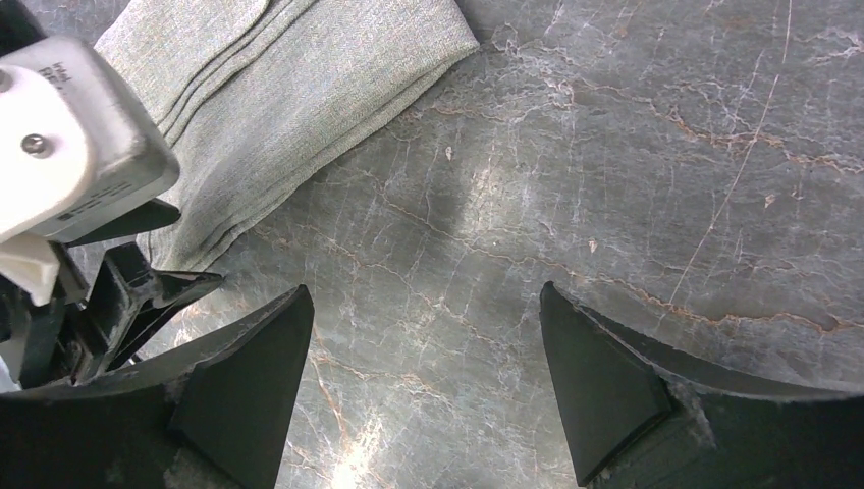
Sideways adjustment for the cloth near (268, 80)? Spell it out.
Nine centimetres to the left
How much farther forward along the approach axis is the cloth near (268, 80) than the fingertips? Spell it out.
Fourteen centimetres
